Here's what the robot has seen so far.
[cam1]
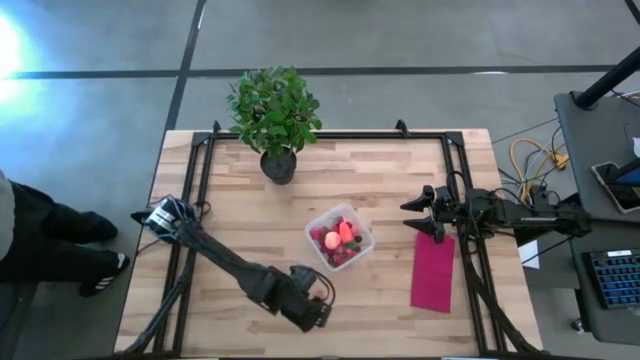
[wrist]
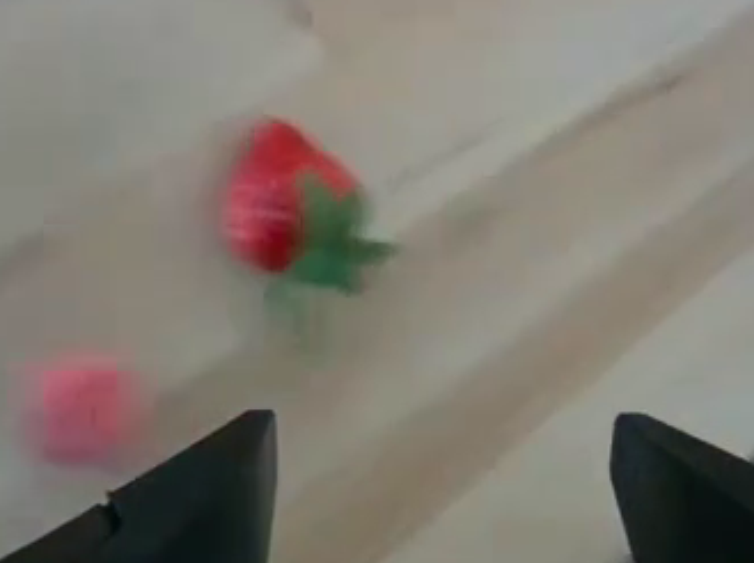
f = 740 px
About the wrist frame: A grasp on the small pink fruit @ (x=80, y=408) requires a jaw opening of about 26 millimetres.
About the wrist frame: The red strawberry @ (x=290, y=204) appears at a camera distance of 195 millimetres.
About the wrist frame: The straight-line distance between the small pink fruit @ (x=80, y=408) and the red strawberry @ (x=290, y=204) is 74 millimetres.
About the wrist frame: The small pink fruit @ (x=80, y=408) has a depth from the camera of 184 millimetres.
